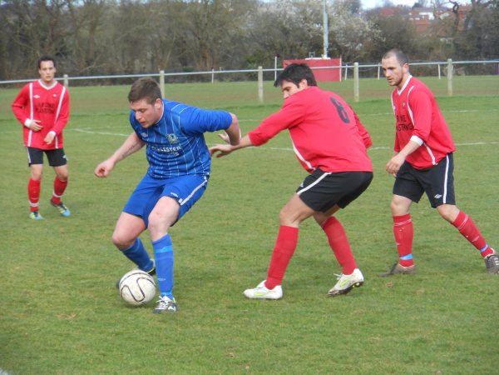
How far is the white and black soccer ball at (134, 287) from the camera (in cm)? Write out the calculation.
Endpoints: (118, 287), (156, 287)
Actual size ≈ 27.5 cm
Size in the image = 156 - 118 = 38 px
Focal length ≈ 1510 px
Depth = focal length · actual size / size in the image = 1510 · 27.5 / 38 = 1092.8 cm
